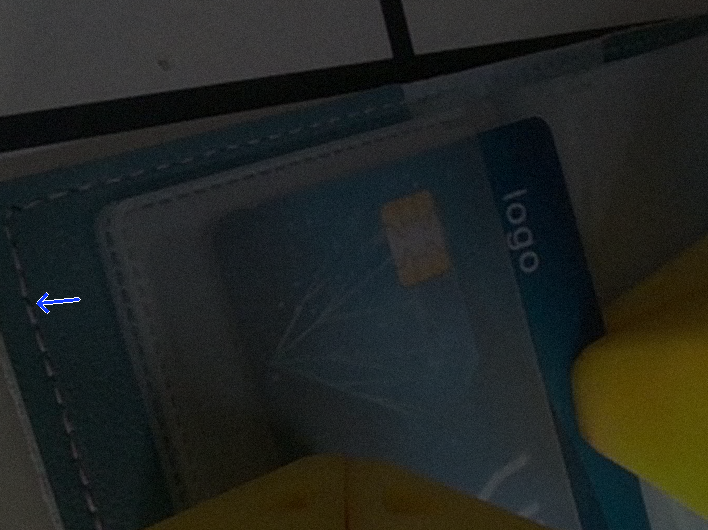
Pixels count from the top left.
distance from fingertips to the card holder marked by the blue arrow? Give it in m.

0.040 meters

